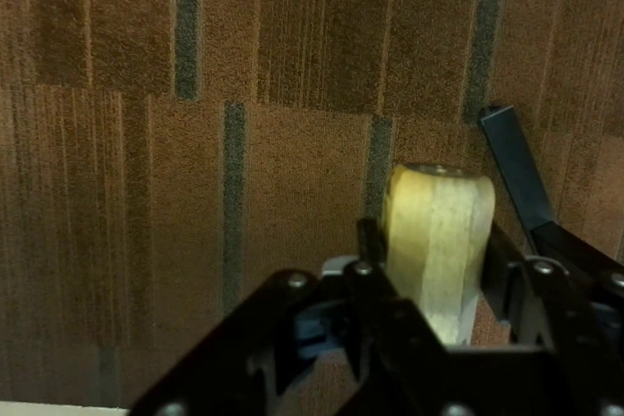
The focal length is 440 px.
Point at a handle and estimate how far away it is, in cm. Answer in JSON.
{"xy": [440, 216], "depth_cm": 13.9}
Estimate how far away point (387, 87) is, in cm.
98.5
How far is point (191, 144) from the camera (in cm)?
102.2
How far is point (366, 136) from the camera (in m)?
1.011
